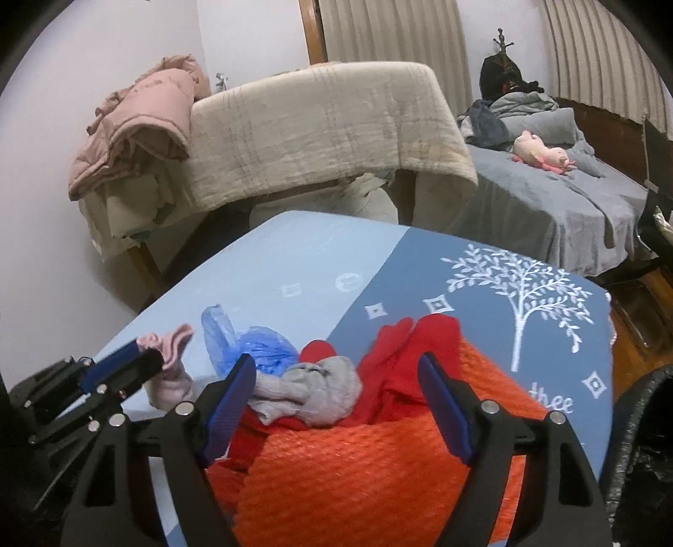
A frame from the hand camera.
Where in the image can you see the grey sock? (311, 387)
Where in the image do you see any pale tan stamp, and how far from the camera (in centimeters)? pale tan stamp not found
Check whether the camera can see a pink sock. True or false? true
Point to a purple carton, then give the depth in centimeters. not in the image
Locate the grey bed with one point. (547, 202)
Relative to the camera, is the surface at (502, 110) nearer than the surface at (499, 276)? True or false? false
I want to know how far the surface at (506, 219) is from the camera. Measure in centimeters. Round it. 72 cm
